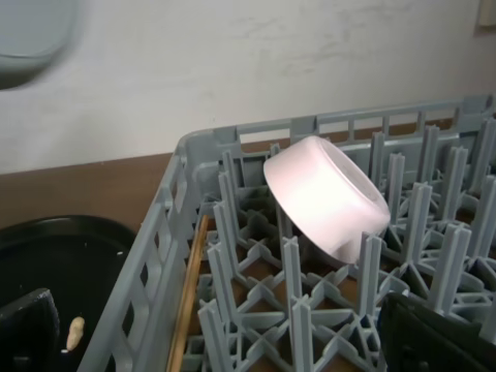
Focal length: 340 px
To touch the wooden chopstick at [178, 345], the robot must shift its gripper 1.0 inches to the left, 5.5 inches down and 4.1 inches forward.
Compared with the fingertips, the white bowl at [330, 197] sits off to the side by 3.5 inches to the right.
The grey rack at [458, 171] sits 12.6 inches from the gripper's fingertips.
